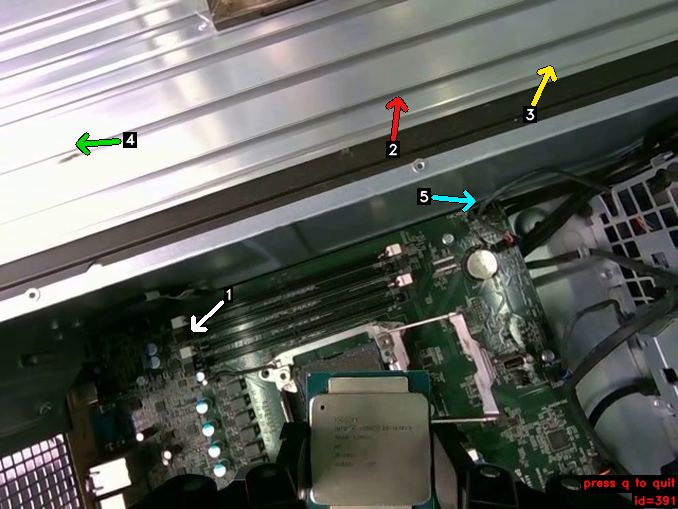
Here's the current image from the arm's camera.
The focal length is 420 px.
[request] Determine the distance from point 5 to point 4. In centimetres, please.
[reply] 30.3 centimetres
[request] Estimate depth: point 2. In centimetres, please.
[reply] 32.0 centimetres
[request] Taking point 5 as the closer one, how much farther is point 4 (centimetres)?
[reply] 4.5 centimetres
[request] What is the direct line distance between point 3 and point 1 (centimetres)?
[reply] 32.6 centimetres
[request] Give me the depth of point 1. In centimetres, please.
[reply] 27.7 centimetres
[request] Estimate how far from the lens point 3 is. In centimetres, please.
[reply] 31.9 centimetres
